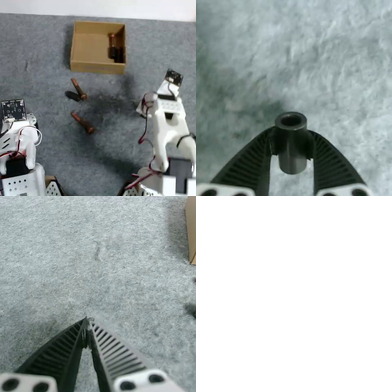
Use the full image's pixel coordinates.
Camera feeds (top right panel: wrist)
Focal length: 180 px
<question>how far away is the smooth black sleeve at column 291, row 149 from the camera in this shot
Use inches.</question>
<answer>4.3 in</answer>
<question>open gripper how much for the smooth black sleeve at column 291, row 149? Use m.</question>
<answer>0.023 m</answer>
